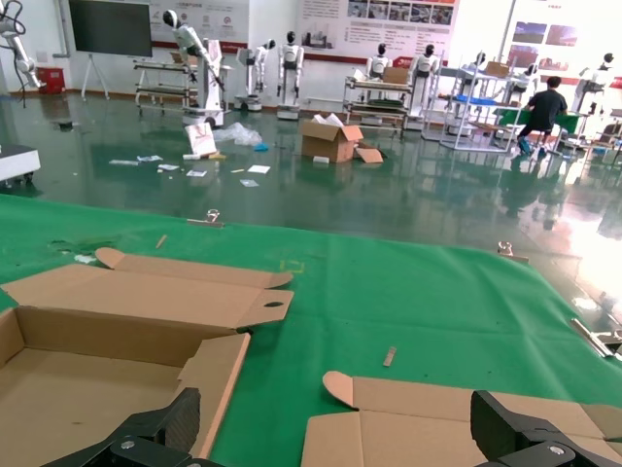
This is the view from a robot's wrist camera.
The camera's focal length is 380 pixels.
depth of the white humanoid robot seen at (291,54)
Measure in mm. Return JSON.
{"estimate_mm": 5853}
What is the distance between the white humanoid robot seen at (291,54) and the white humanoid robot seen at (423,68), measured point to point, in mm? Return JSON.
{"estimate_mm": 2005}
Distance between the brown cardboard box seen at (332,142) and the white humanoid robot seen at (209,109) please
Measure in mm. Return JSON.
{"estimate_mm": 2124}
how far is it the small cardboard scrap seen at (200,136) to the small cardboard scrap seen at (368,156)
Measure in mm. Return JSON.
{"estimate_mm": 1884}
